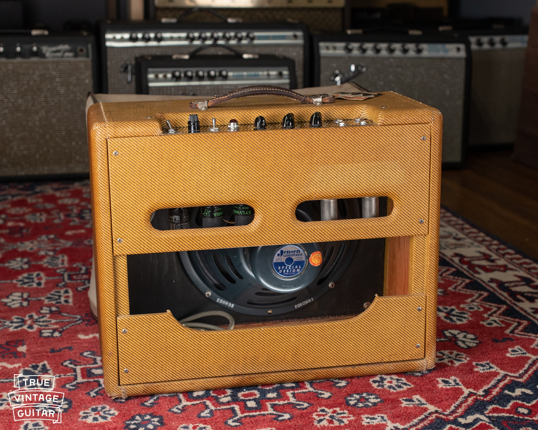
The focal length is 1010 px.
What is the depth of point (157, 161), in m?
1.46
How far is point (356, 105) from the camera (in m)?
1.58
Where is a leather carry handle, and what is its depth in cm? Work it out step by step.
Position in the image: (261, 92)
Endpoints: (189, 103), (333, 96)
Size in the image = sqrt((333 - 189)**2 + (103 - 96)**2) = 144 px
Actual size ~ 22.0 cm
Depth = focal length * actual size / size in the image = 1010 * 22.0 / 144 = 154.3 cm
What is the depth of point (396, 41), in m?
2.99
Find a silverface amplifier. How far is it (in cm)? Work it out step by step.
Position in the image: (190, 40)
Endpoints: (101, 51), (308, 38)
Size in the image = sqrt((308 - 101)**2 + (51 - 38)**2) = 207 px
Actual size ~ 59.5 cm
Depth = focal length * actual size / size in the image = 1010 * 59.5 / 207 = 290.3 cm
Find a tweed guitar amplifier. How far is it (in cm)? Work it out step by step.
Position in the image: (263, 238)
Endpoints: (96, 260), (438, 214)
Size in the image = sqrt((438 - 96)**2 + (260 - 214)**2) = 345 px
Actual size ~ 52.5 cm
Depth = focal length * actual size / size in the image = 1010 * 52.5 / 345 = 153.7 cm
